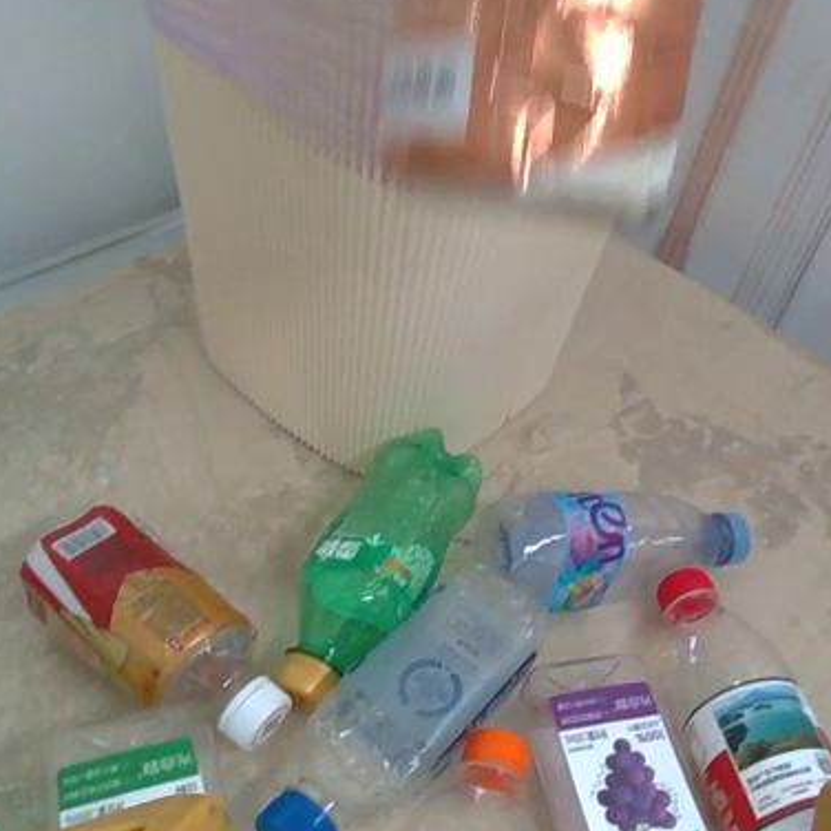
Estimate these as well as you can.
- Horizontal direction for moving the bin at column 363, row 292 to the purple grape label? (left/right)
= right
- Across the image, toward the bin at column 363, row 292, which way does the red-label bottle at column 127, row 604 need to go? Left or right?
= right
- The green bottle at column 381, row 542 doesn't move. Which way, right or left, does the purple grape label need to travel in the image to reach it?
= left
- relative to the orange cap at column 498, row 752, is the bin at column 363, row 292 left or right in the picture?
= left
